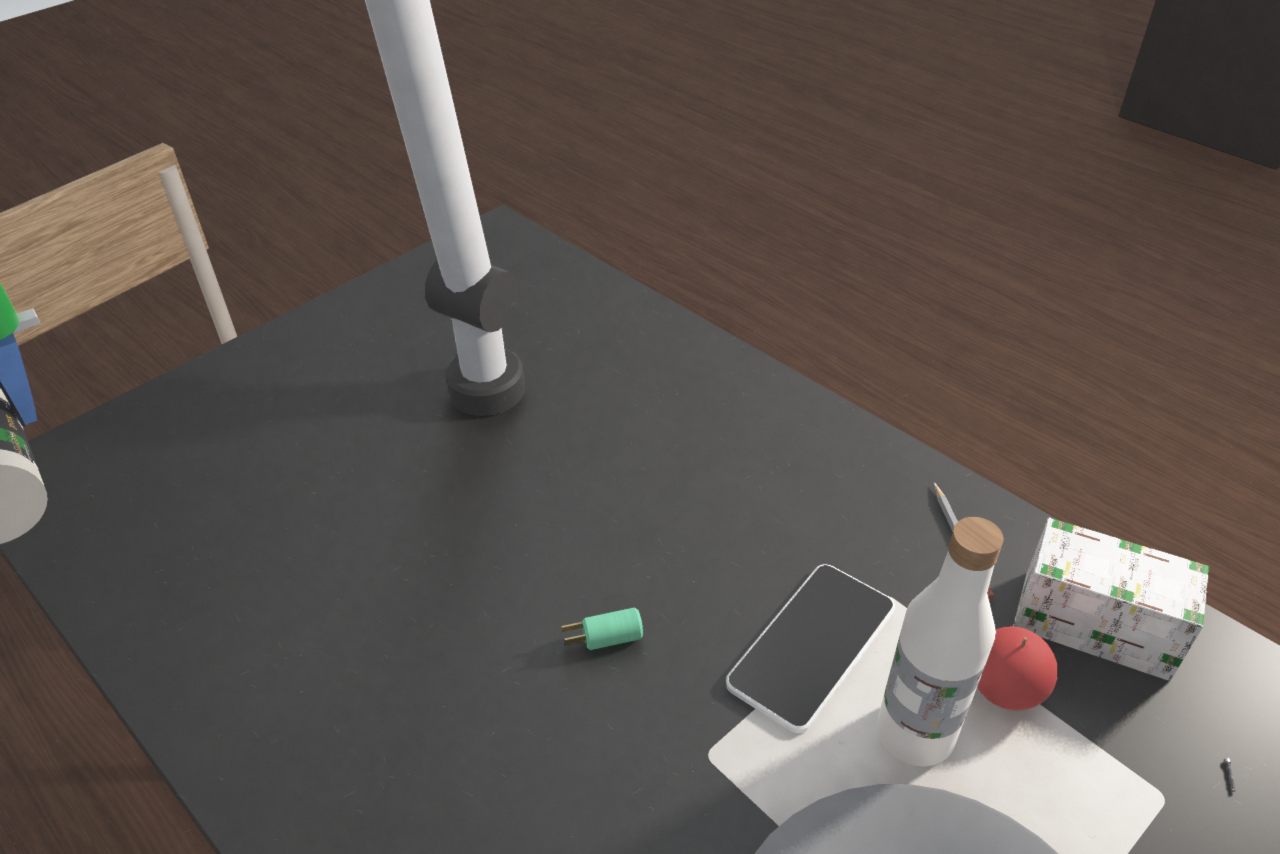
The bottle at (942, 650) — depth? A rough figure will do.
From the viewpoint of this photo, the bottle at (942, 650) is 27 in away.
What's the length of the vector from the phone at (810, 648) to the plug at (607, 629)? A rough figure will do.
The distance from the phone at (810, 648) to the plug at (607, 629) is 7 in.
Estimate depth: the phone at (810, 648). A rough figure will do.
Relative to the camera, the phone at (810, 648) sits at a depth of 33 in.
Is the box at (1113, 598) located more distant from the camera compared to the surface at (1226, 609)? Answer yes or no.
No.
